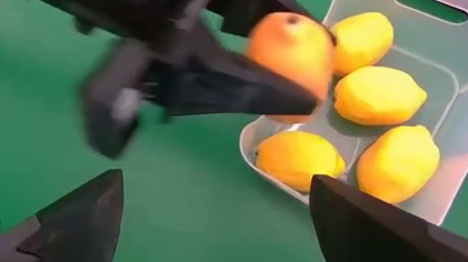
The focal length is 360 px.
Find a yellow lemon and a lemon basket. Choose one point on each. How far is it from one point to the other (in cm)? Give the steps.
Yellow lemon: at (298, 155), depth ≈ 28.2 cm
Lemon basket: at (466, 57), depth ≈ 29.7 cm
Gap across the image ≈ 16.6 cm
Depth gap = 29.7 − 28.2 = 1.5 cm
Straight-line distance = √(gap across the image² + depth gap²) = √(16.6² + 1.5²) = 16.7 cm
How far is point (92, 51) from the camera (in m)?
0.421
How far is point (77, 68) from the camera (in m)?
0.418
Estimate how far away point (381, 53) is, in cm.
30.8
